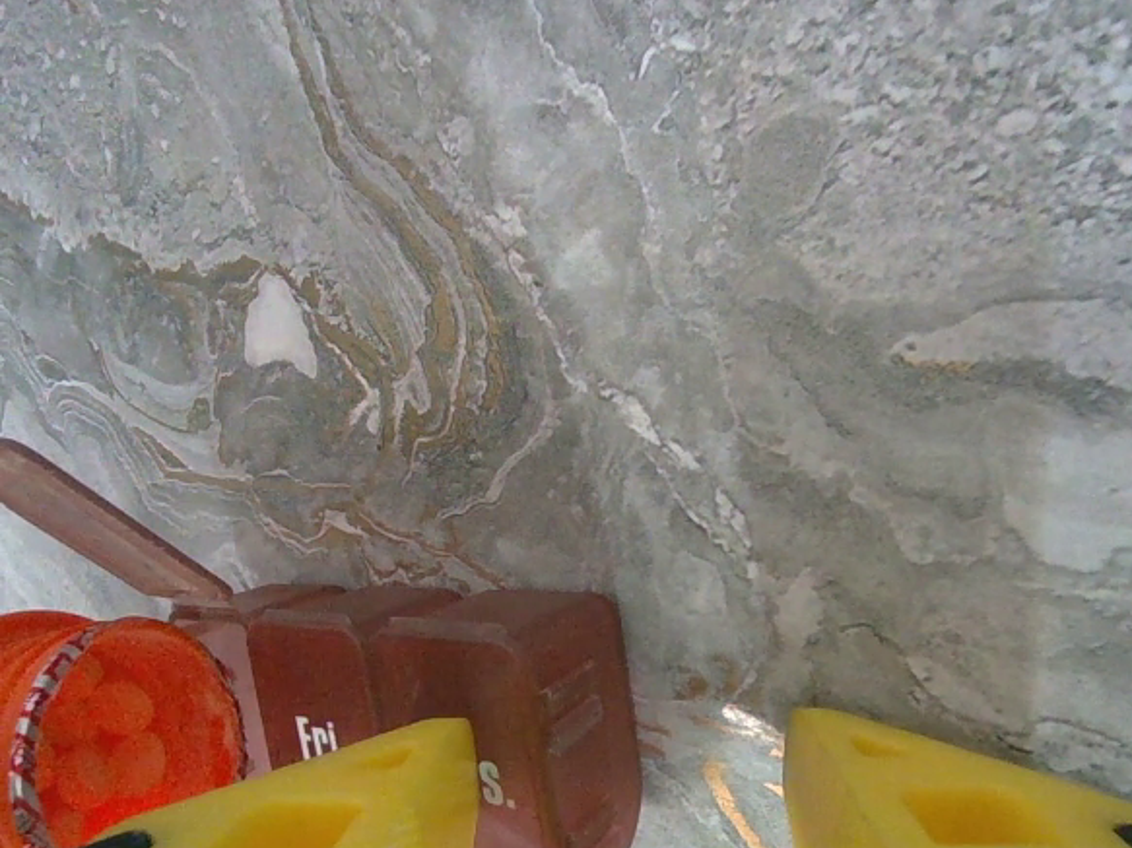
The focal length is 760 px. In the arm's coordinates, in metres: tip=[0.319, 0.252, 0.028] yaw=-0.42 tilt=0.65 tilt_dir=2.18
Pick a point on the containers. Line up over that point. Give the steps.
Containers: pixel (515, 724)
Going straight down, the gripper lands at: (682, 710)
Error right in the image ~ -0.011 m
Error up in the image ~ 0.005 m
Image right, in the arm's axes = (cos(yaw), sin(yaw)) = (cos(-0.42), sin(-0.42)) = (0.913, -0.408)
Image up, in the arm's axes = (-sin(yaw), cos(yaw)) = (0.408, 0.913)
Move = error right * image right + error up * image up = -0.011 * (0.913, -0.408) + 0.005 * (0.408, 0.913) = (-0.008, 0.009) m
Goal = tip + move = (0.319, 0.252) + (-0.008, 0.009) = (0.311, 0.261) m
Distance to move = sqrt((-0.008)**2 + 0.009**2) = 0.012 m
Lined up already (within 0.02 m)? 0.012 < 0.02, so yes
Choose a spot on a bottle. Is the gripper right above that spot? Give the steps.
Bottle: pixel (61, 666)
Going straight down, the gripper lands at: (682, 710)
Error right in the image ~ -0.071 m
Error up in the image ~ 0.008 m
Image right, in the arm's axes = (cos(yaw), sin(yaw)) = (cos(-0.42), sin(-0.42)) = (0.913, -0.408)
Image up, in the arm's axes = (-sin(yaw), cos(yaw)) = (0.408, 0.913)
Move = error right * image right + error up * image up = -0.071 * (0.913, -0.408) + 0.008 * (0.408, 0.913) = (-0.062, 0.036) m
Goal = tip + move = (0.319, 0.252) + (-0.062, 0.036) = (0.257, 0.288) m
Distance to move = sqrt((-0.062)**2 + 0.036**2) = 0.072 m
Lined up (within 0.02 m)? 0.072 >= 0.02, so no
